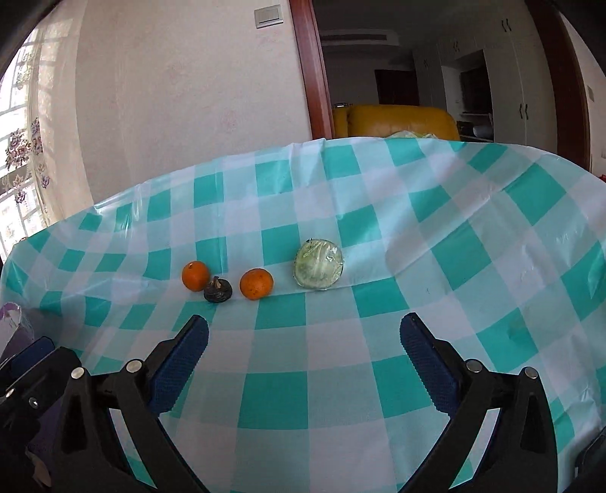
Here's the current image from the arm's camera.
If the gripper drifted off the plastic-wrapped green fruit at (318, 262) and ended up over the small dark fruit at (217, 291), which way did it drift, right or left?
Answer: Left
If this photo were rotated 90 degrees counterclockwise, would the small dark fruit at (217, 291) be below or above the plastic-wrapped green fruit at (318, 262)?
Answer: Below
